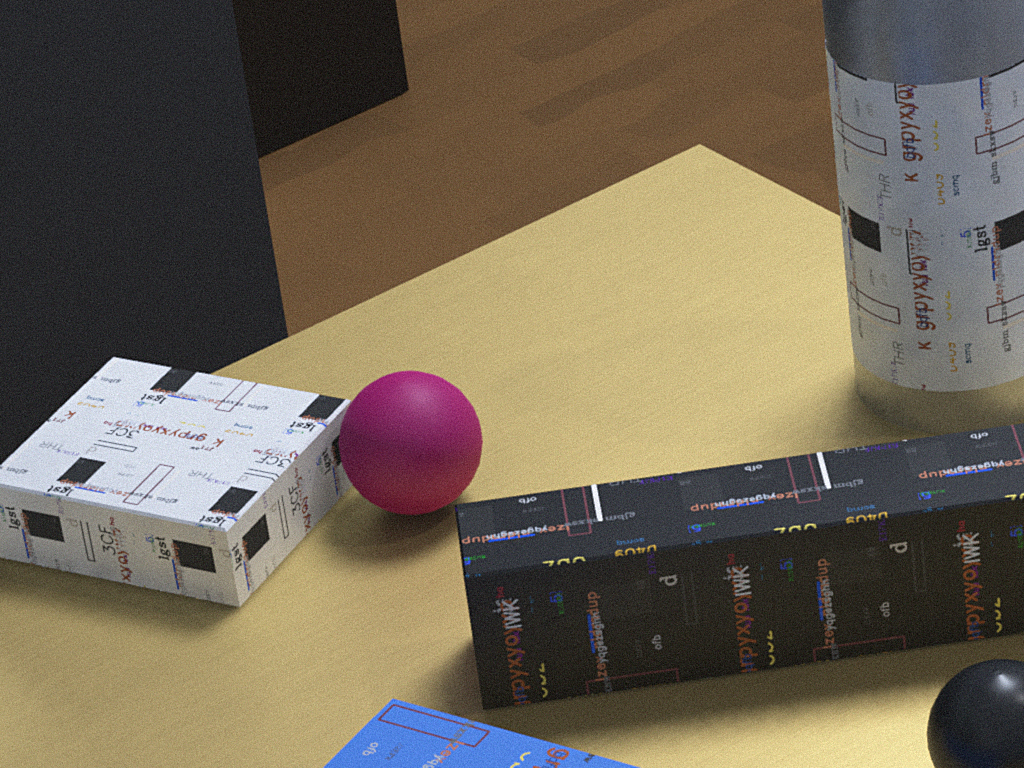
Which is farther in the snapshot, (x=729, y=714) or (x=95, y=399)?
(x=95, y=399)

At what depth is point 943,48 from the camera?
122.0 cm

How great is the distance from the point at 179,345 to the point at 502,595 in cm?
62.4

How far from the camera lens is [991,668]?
1117 millimetres

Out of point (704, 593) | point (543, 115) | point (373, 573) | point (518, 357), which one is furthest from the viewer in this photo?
point (543, 115)

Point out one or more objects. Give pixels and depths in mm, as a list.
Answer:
- ball [410, 442]: 1258 mm

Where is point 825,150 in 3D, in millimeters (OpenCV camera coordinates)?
(206, -154, 2831)

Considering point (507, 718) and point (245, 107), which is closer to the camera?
point (507, 718)

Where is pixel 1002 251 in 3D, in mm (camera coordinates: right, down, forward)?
(144, -39, 1258)

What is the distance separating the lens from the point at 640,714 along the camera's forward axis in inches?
46.68

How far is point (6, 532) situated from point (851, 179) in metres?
0.27

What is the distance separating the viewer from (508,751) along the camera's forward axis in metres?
1.12

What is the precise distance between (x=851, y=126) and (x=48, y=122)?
53.2 cm

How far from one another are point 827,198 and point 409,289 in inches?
55.09

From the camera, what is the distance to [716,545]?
1.17 metres

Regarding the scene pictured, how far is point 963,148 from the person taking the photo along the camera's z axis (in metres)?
1.24

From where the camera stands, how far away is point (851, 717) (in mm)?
1173

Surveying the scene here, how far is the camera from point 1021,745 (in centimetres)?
110.5
